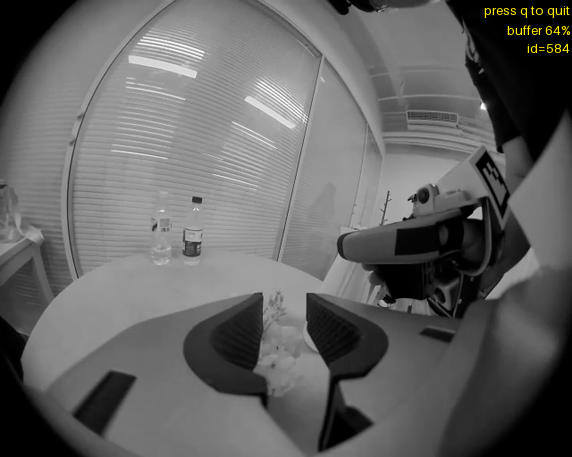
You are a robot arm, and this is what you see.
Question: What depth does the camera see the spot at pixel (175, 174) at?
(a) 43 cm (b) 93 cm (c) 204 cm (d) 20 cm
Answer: a

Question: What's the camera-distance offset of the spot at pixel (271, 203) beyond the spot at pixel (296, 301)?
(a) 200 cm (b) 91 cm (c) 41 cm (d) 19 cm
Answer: c

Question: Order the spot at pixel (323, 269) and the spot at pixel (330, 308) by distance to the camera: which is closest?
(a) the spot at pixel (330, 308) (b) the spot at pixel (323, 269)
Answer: a

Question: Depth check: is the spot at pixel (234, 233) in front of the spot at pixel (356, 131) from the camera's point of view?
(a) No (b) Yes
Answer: b

